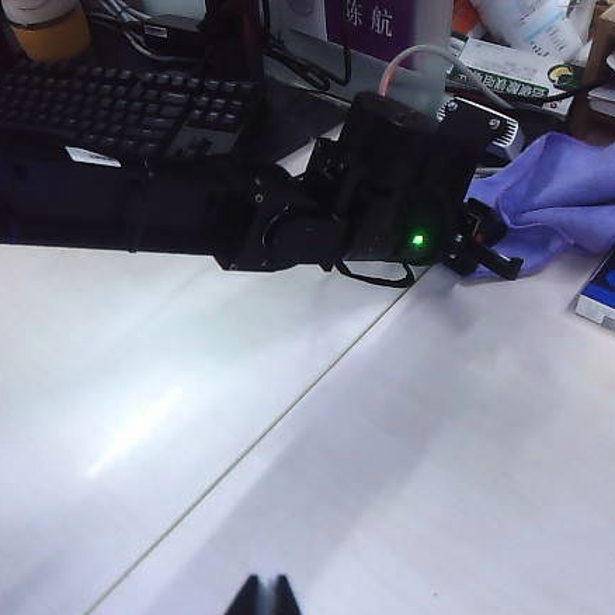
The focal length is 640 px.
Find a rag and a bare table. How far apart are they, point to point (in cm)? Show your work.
Rag: pixel (584, 190), depth ~ 54.6 cm
Bare table: pixel (500, 465), depth ~ 44.8 cm
Offset across the image ~ 23.6 cm
Depth offset = 54.6 - 44.8 = 9.8 cm
Distance = sqrt(offset across the image**2 + depth offset**2) = sqrt(23.6**2 + 9.8**2) = 25.6 cm
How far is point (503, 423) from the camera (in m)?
0.470
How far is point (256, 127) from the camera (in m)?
0.691
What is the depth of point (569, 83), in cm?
63.8
